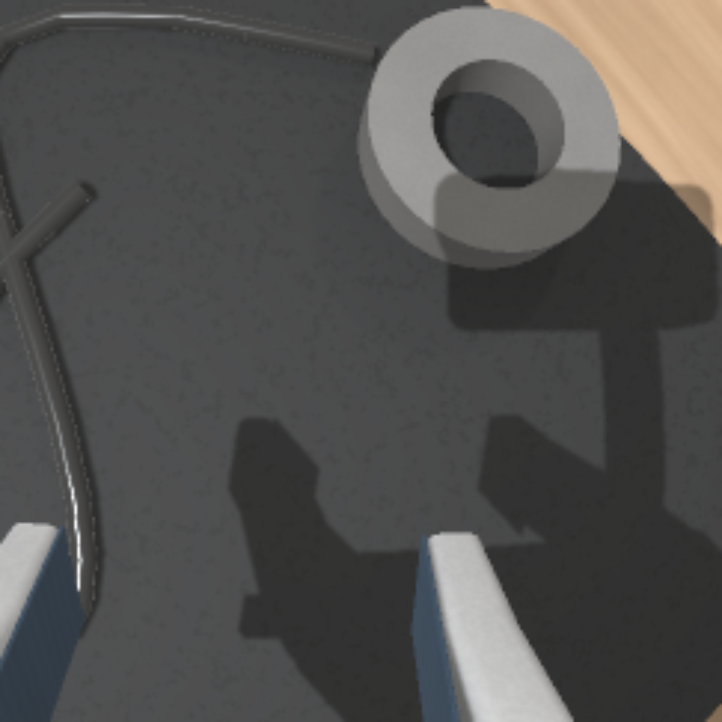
Point column 568, row 381 has a depth from the camera of 18.5 centimeters.
Straight-line distance, point column 301, row 138 to point column 206, row 444: 7.6 centimeters.
The z-distance from the camera to point column 206, row 444 is 17.4 centimeters.
The camera sees point column 197, row 87 at a depth of 17.9 centimeters.
Relative to the camera, point column 426, row 506 sits at a depth of 17.9 centimeters.
From the look of it, point column 301, row 138 is 18.1 centimeters from the camera.
The distance from point column 197, row 87 to point column 426, row 506 is 11.5 centimeters.
